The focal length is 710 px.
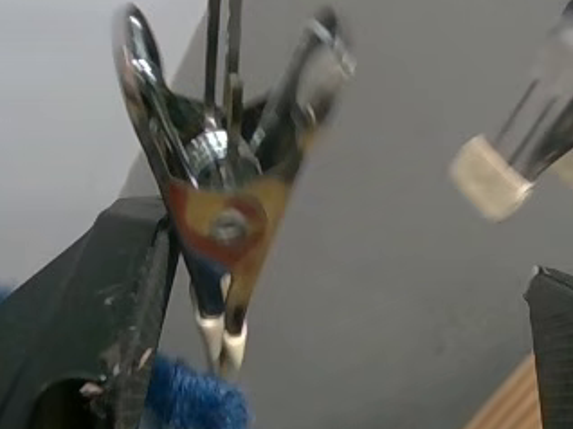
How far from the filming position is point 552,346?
92 mm

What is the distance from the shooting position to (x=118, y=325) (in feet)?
0.228

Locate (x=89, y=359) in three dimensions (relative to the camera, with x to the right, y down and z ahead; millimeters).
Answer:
(-18, 13, 66)

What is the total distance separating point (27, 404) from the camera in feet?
0.205

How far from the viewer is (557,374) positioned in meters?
0.089

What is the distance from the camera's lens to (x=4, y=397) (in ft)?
0.208

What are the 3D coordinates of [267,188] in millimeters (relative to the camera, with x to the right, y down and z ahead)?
(-3, -3, 98)

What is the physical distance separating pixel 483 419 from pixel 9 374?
23.43 inches

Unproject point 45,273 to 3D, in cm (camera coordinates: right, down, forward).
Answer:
(-2.6, 0.6, 7.8)

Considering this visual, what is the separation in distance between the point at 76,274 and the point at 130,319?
1.1 centimetres

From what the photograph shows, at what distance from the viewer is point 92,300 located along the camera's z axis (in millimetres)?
73

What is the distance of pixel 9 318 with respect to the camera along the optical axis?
0.072m

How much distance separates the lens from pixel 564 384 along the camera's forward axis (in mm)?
88

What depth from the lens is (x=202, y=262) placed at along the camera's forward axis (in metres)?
0.097
